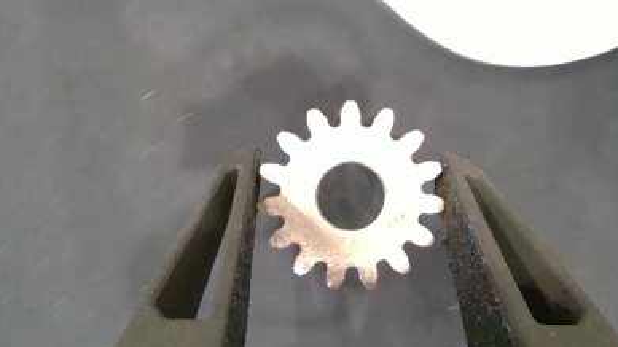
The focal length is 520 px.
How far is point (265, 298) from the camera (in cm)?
18.3
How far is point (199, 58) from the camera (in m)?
0.167
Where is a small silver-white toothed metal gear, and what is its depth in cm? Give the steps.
Pixel: (344, 144)
Endpoints: (351, 101), (351, 266)
Span in the image = 266 − 101 = 165 px
Actual span ≈ 3.6 cm
Depth = focal length × actual span ÷ span in the image = 520 × 3.6 ÷ 165 = 11.3 cm
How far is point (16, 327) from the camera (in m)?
0.174
